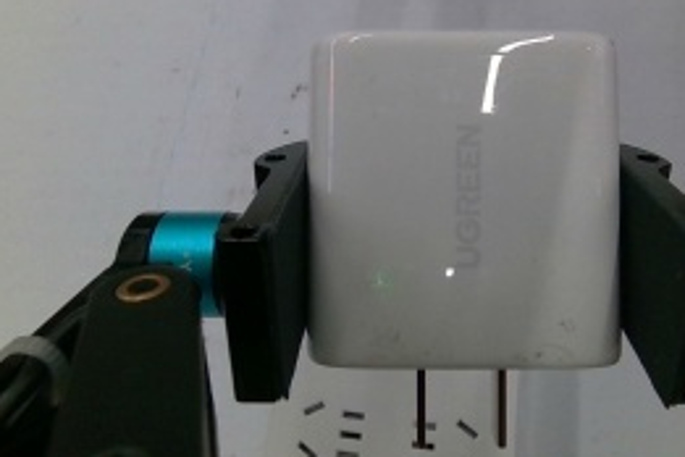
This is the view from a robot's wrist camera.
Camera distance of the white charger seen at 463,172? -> Around 3.0 in
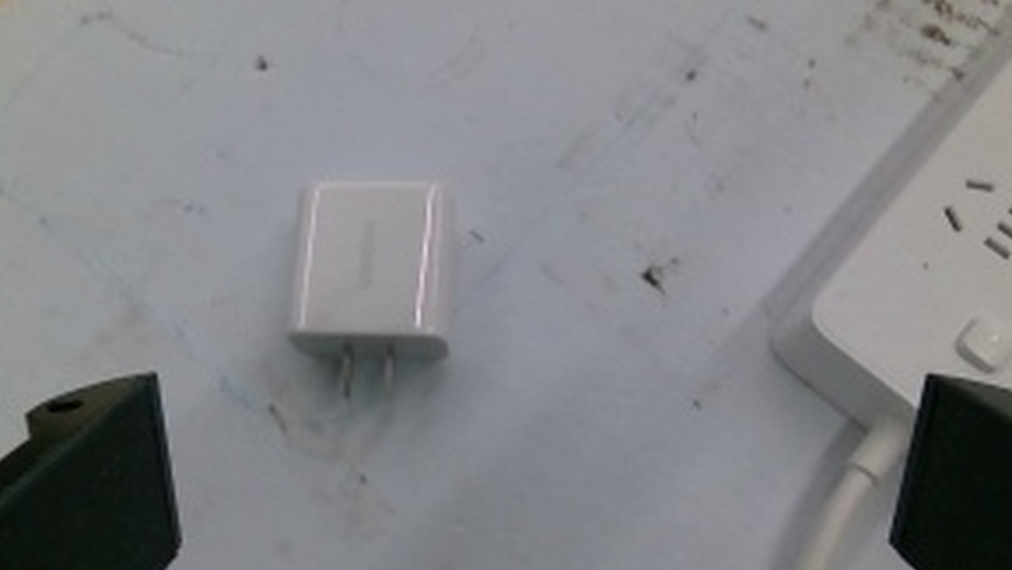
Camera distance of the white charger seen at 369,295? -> Around 8.8 in
